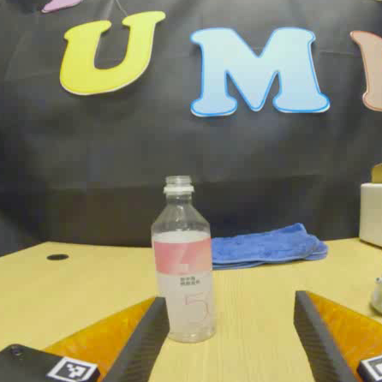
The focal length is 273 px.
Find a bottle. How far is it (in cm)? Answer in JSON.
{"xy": [183, 261], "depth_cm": 27.4}
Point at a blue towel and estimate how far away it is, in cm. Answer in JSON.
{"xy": [266, 247], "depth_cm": 63.6}
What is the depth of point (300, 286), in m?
0.44
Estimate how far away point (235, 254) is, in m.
0.61
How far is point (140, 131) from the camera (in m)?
0.75
